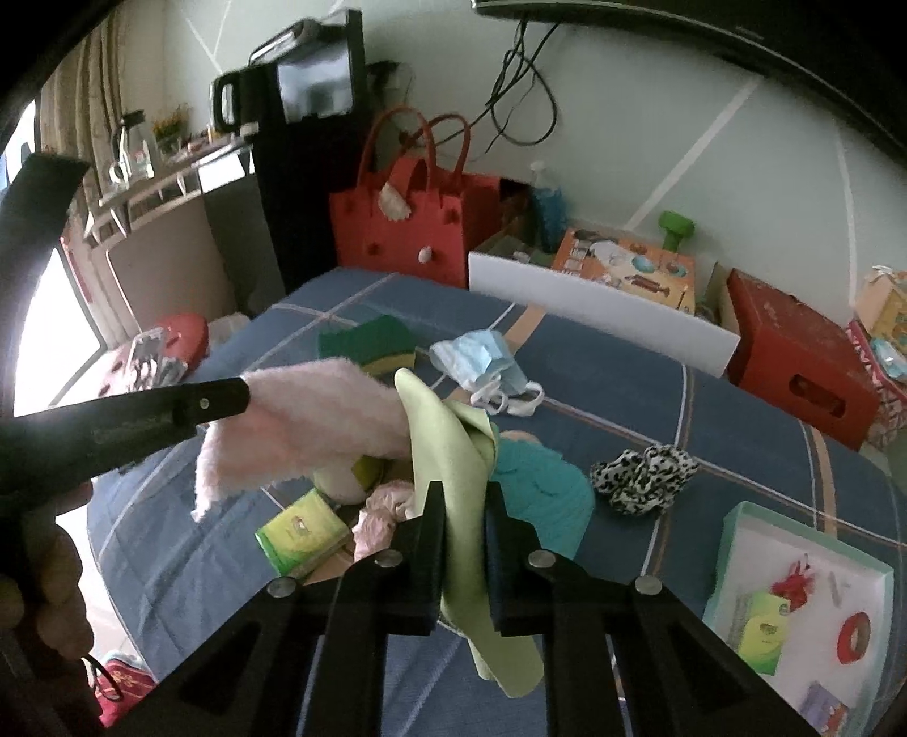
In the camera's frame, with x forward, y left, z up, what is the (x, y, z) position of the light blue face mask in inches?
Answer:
(12.6, -0.8, 1.4)
